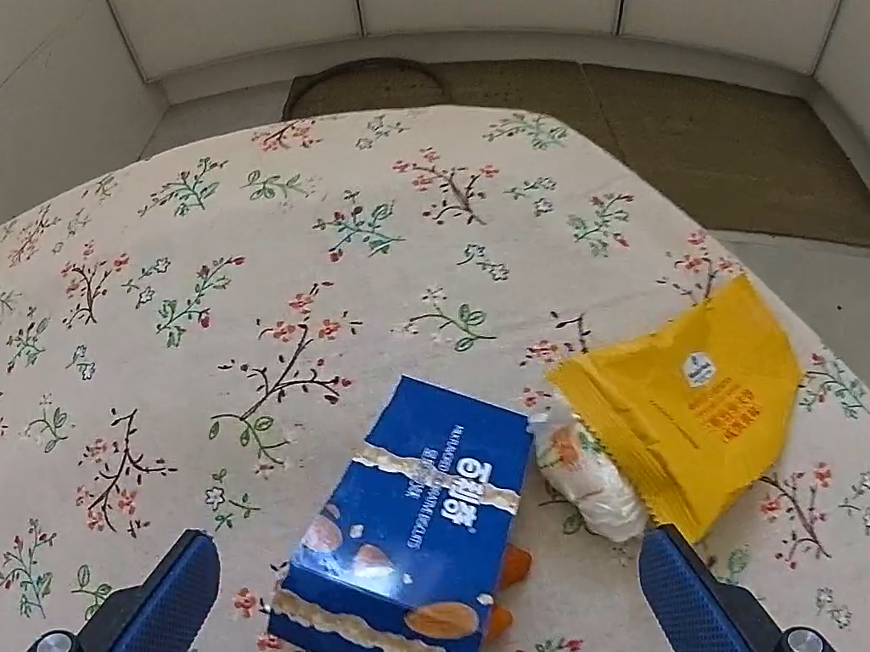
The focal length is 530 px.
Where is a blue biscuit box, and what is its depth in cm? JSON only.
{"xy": [390, 581], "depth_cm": 13.2}
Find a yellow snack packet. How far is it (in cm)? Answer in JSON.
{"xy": [687, 405], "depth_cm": 18.2}
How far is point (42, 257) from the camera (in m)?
0.257
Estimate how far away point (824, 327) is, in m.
0.504
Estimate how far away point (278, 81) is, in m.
0.768
